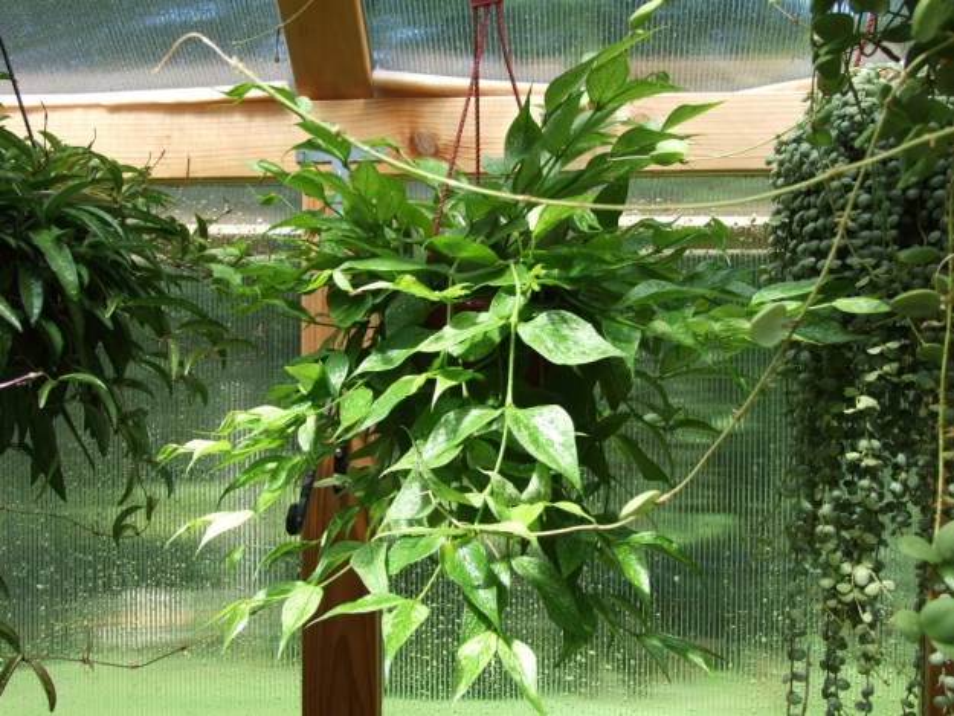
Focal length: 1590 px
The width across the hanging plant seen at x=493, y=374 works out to 70 cm.
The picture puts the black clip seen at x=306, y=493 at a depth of 178 cm.
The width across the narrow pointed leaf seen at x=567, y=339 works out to 5 cm.
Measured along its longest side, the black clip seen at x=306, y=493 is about 11 cm.
